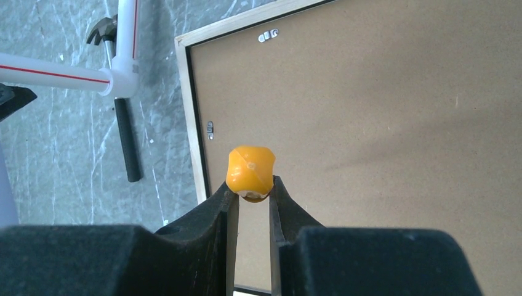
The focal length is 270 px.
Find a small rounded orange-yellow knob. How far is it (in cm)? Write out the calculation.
Position in the image: (248, 180)
Opposite edges: (227, 172), (272, 175)
Span in pixels = √((272 − 227)² + (175 − 172)²) = 45 px
Actual span ≈ 2.0 cm
Distance from the camera = focal length × actual span / span in pixels = 270 × 2.0 / 45 = 12.0 cm
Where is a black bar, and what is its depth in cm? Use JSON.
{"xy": [129, 149], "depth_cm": 40.2}
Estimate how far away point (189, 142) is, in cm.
36.3
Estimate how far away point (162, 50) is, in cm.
36.3
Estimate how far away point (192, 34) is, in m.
0.313
